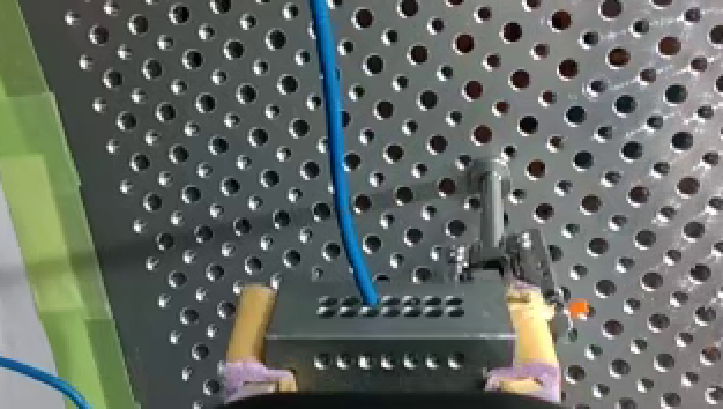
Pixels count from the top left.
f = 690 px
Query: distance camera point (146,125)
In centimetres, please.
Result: 33 centimetres
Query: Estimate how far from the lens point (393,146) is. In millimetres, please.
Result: 318 millimetres
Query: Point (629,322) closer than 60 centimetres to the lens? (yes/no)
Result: yes
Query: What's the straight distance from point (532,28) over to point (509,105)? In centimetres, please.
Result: 3 centimetres
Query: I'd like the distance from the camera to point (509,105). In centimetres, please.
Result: 30 centimetres
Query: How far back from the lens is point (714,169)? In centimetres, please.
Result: 29 centimetres
